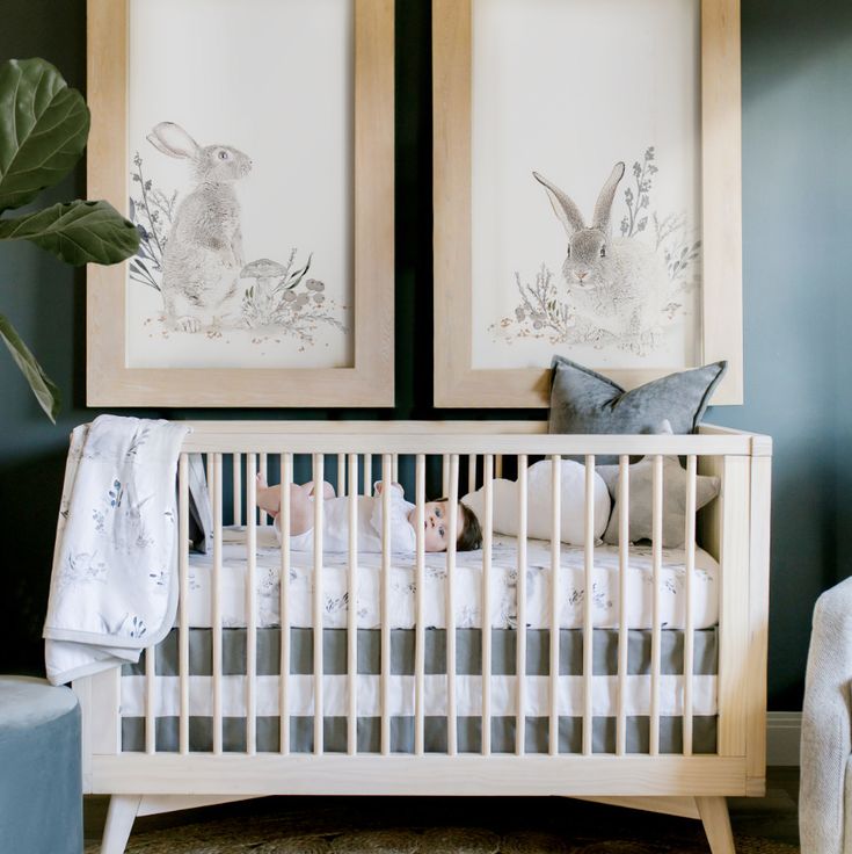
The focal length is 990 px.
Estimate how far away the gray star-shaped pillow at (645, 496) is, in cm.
203.3
